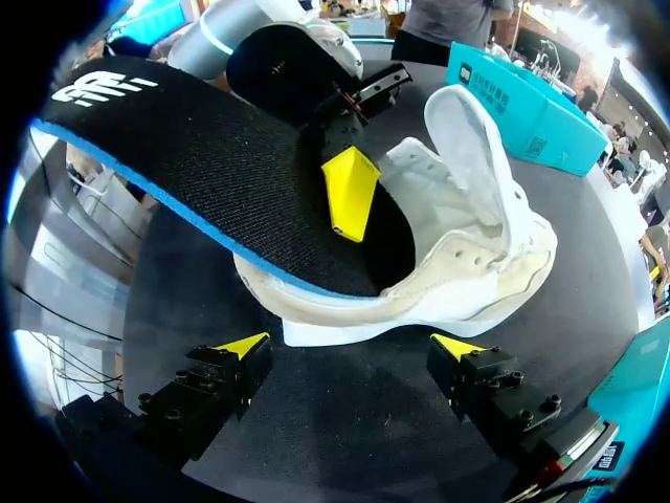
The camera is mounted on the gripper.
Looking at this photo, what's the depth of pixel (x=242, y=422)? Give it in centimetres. 14.3 cm
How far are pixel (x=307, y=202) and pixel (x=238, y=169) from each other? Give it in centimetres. 3.1 cm
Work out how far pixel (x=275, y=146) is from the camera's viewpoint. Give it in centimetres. 7.5 cm
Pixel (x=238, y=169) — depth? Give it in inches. 2.3 in
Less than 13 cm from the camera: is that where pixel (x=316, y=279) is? yes
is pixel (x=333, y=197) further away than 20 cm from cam no
